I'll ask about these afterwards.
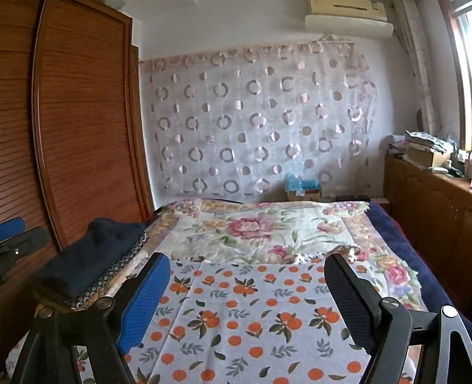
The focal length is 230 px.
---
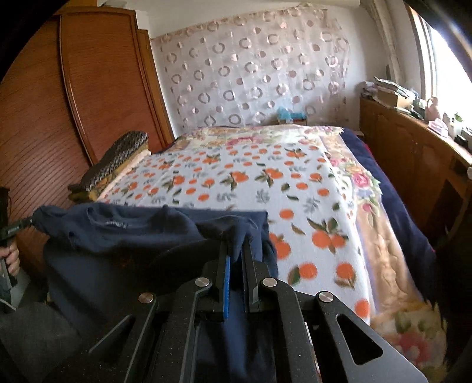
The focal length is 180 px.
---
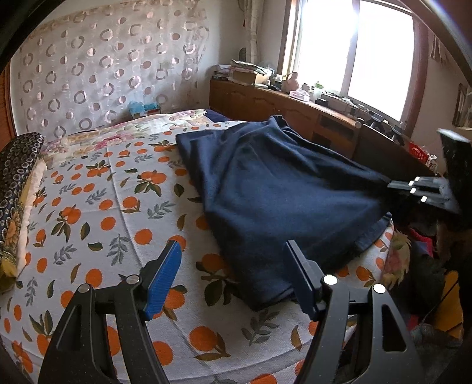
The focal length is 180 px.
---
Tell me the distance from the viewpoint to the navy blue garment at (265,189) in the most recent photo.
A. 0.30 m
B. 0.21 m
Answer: B
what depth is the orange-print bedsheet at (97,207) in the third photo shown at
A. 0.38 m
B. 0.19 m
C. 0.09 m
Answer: B
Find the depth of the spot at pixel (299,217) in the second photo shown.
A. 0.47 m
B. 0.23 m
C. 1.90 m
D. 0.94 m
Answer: B
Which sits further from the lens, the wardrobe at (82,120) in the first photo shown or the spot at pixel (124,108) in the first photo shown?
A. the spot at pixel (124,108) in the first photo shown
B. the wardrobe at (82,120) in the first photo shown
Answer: A
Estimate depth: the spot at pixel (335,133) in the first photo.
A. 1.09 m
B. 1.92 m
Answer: B
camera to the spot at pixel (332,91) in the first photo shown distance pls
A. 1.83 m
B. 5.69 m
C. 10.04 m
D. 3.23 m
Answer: A
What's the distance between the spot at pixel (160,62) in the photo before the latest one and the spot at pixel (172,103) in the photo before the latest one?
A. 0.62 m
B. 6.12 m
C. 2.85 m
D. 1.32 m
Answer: A
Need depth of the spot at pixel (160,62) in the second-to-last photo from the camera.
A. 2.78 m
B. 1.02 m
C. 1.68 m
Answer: C
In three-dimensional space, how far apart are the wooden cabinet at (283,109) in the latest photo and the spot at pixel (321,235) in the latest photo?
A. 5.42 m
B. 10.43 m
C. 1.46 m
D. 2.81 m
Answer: C
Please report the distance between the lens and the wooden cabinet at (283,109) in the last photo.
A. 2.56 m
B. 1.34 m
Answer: B
